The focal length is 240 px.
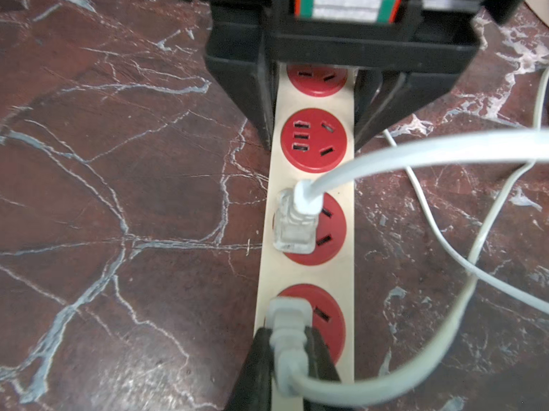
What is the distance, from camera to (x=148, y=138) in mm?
161

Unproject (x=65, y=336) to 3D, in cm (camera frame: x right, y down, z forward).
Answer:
(-10.7, 6.3, 13.2)

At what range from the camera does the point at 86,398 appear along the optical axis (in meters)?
0.13

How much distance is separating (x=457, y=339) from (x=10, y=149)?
0.957ft

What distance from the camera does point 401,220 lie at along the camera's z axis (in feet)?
0.52

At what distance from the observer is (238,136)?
0.543ft

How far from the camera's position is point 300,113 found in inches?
5.04

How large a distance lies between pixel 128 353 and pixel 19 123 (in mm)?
146

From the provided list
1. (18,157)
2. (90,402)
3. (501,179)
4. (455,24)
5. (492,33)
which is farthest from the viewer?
(492,33)

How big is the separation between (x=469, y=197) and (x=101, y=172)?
0.25 meters

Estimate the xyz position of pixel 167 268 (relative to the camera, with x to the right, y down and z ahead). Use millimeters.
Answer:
(-61, 34, 143)

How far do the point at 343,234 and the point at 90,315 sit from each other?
5.45 inches

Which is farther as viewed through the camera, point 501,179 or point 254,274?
point 501,179

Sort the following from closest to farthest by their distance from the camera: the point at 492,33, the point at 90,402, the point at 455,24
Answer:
the point at 455,24
the point at 90,402
the point at 492,33

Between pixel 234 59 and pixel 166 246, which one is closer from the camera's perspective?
pixel 234 59

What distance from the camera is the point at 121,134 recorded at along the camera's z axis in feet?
0.53

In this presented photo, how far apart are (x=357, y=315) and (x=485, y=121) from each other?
177 mm

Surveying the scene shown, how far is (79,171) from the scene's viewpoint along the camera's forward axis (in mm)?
153

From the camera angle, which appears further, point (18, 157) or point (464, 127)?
point (464, 127)

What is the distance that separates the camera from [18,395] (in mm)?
125

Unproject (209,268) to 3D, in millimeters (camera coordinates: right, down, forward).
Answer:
(-38, 34, 144)

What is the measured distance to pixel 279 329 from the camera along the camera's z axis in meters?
0.08

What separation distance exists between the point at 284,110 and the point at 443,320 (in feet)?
0.50
